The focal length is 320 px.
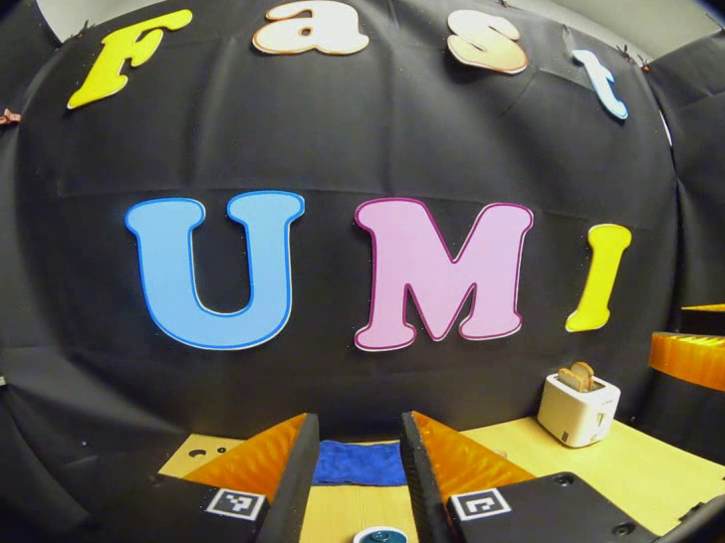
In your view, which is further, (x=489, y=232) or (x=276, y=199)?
(x=489, y=232)

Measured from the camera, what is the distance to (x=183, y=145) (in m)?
0.447

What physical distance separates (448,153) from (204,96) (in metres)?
0.469

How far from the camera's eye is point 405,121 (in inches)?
19.77

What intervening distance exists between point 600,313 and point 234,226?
2.650 feet

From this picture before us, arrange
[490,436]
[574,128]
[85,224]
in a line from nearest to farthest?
[85,224] → [574,128] → [490,436]

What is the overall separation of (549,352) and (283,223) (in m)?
0.645

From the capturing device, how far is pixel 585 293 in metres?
0.576

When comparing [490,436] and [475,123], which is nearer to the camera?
[475,123]

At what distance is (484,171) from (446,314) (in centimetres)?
30.7

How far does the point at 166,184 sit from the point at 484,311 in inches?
24.84

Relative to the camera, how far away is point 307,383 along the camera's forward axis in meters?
0.560

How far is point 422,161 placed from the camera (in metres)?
0.511

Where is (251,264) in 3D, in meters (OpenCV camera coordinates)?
(-0.179, -0.013, 0.486)

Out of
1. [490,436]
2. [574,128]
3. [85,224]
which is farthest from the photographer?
[490,436]

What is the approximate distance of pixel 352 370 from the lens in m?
0.563

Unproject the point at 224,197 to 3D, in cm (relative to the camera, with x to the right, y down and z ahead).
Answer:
(-22.4, -13.7, 46.7)

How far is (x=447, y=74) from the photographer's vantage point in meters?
0.496

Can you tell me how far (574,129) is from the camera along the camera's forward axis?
51.0 cm

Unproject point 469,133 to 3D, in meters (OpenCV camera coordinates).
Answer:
(0.202, -0.291, 0.513)

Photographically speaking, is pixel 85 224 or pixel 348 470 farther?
pixel 348 470

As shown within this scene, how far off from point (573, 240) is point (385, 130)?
0.450m

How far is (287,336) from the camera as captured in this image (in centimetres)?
52.8
